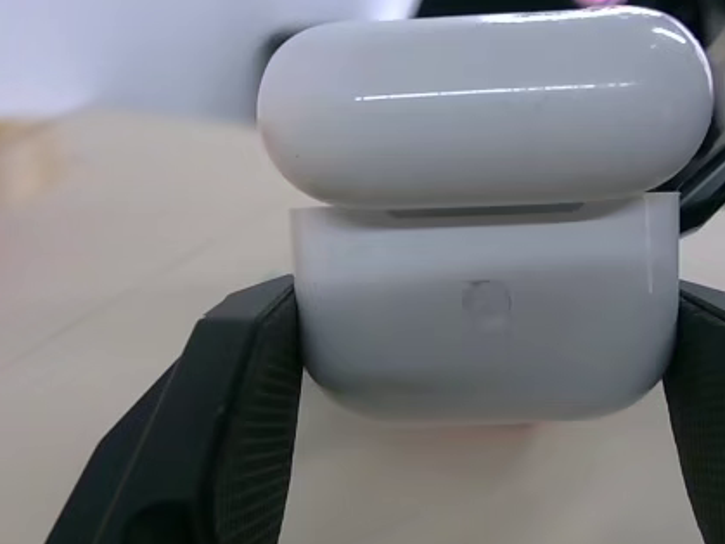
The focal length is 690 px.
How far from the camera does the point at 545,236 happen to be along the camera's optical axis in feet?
0.274

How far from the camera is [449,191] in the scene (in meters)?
0.081

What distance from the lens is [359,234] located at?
0.088 metres

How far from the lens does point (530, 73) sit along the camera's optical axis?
0.077 m

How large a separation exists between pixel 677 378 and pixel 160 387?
64mm

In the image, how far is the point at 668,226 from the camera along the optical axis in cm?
8.4

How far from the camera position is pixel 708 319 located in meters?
0.079

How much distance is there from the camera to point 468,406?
3.44 inches

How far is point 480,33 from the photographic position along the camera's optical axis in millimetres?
79

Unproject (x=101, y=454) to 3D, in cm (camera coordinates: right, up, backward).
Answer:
(-2.5, -1.7, -6.8)

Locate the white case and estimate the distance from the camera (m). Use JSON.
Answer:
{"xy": [487, 207], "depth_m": 0.084}

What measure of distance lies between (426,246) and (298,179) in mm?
18

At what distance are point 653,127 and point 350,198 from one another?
0.036m

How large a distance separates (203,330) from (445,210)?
0.032 meters

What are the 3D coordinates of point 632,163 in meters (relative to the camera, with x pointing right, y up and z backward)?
(0.031, 0.013, -0.076)
